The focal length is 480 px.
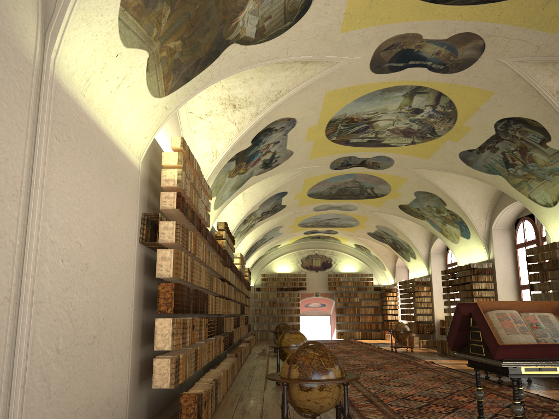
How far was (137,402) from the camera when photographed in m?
7.78

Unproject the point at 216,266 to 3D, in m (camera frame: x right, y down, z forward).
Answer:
(-1.73, 1.31, 13.37)

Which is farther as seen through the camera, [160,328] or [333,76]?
[333,76]

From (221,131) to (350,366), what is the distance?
31.8 ft

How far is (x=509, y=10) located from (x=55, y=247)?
8942 mm

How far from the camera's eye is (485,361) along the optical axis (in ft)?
21.6

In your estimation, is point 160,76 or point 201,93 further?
point 201,93

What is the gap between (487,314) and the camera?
650 centimetres

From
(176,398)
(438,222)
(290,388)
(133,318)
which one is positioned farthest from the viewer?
(438,222)

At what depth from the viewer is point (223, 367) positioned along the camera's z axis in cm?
1234

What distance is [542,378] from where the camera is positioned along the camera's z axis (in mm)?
13563

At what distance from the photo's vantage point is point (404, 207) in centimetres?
2346

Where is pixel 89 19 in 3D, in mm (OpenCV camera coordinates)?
(-1929, -2033, 4922)

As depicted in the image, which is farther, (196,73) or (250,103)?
(250,103)

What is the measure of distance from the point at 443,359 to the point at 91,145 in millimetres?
17593

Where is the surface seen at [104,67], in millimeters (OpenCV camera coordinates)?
(-2012, -1747, 5567)

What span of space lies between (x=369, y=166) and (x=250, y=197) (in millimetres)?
4844

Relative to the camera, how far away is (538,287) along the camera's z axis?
14.8 meters

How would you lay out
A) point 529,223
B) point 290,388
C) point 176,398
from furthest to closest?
point 529,223, point 176,398, point 290,388

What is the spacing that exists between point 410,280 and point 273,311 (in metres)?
11.4

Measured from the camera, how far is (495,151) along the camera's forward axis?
14.8 metres

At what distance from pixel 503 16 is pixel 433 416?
7599mm

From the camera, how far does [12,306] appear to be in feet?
13.1
